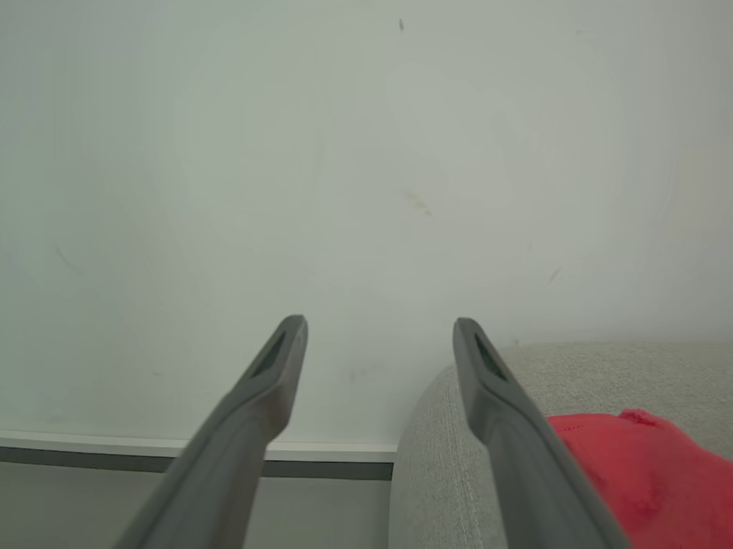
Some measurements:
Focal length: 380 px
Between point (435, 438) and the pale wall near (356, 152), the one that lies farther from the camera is the pale wall near (356, 152).
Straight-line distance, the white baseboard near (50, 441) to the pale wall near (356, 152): 62.6 centimetres.
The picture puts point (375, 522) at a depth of 49.1 centimetres.
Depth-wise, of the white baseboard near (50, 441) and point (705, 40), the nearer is point (705, 40).
